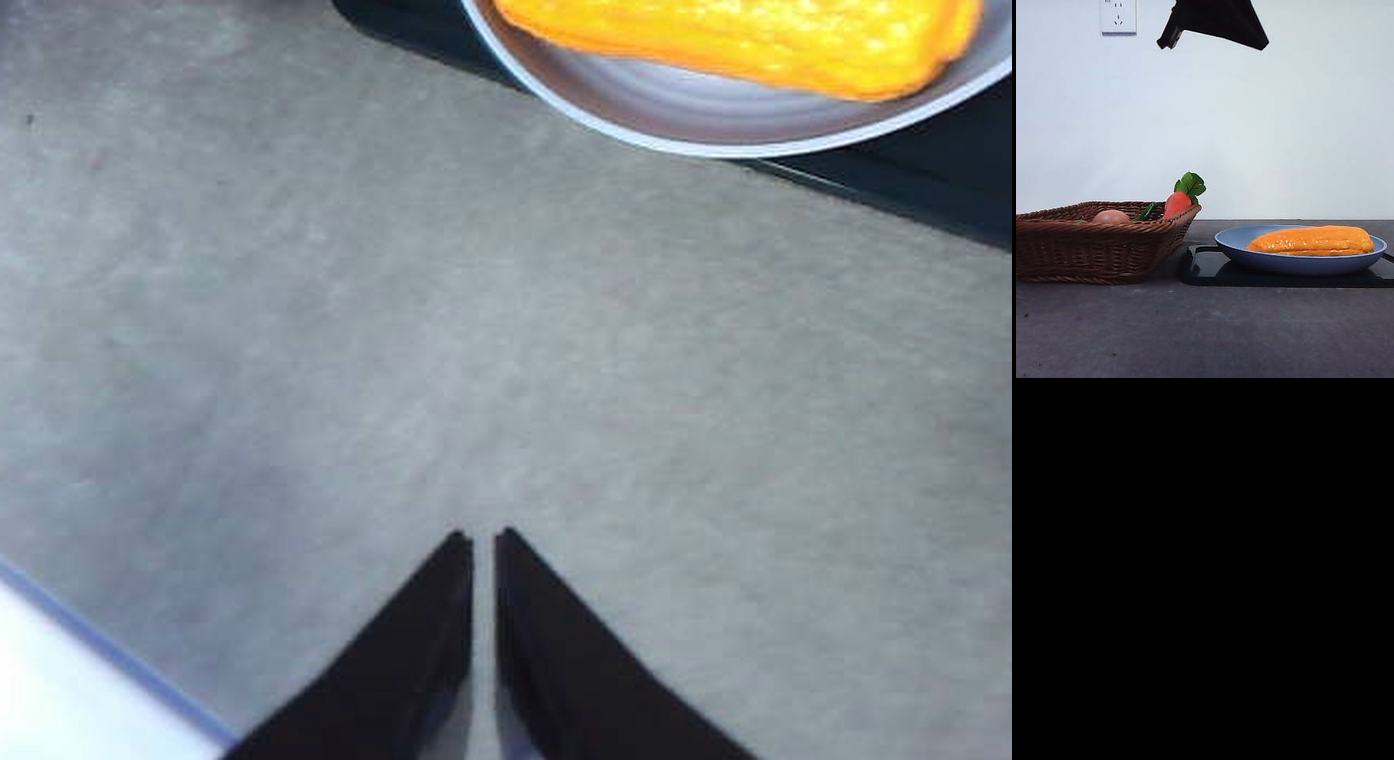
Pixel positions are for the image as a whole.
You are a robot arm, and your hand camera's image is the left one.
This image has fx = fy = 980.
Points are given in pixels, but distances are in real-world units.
The estimated distance from the spot at (726, 467) to the spot at (418, 74) is 6.4 inches.
Looking through the camera, the spot at (99, 11) is about 14.7 inches away.
The distance separating the spot at (719, 58) and the spot at (916, 210) is roughly 2.6 inches.
Going straight from the spot at (612, 251) to the spot at (588, 121) covers 1.6 inches.
